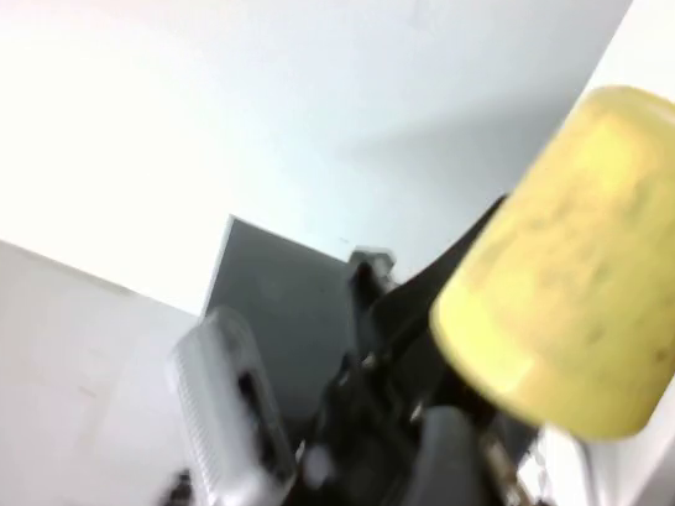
Camera-to-spot at pixel x=42, y=439 range?
a) 1.10m
b) 1.96m
b)
Depth reading at the spot at pixel x=344, y=46?
a) 0.49m
b) 1.28m
c) 0.79m
b)
From this vantage point, how far off is the spot at pixel x=134, y=349?
a) 0.50m
b) 0.96m
c) 1.82m
d) 0.26m
c)
So how far away from us is the spot at pixel x=6, y=103 in this picture?
a) 1.30m
b) 3.27m
c) 2.06m
d) 0.82m
a)
If you measured straight from the spot at pixel x=344, y=46 to the spot at pixel x=42, y=439 with a ruler, what would you get?
a) 0.18m
b) 0.35m
c) 0.68m
d) 1.33m
d)
What's the z-distance of the spot at pixel x=282, y=113 from the camera?
a) 5.22m
b) 2.62m
c) 1.32m
d) 0.66m
c)
Where along the depth axis is the spot at pixel x=277, y=42, counting from the camera?
a) 1.28m
b) 5.25m
c) 2.59m
a)
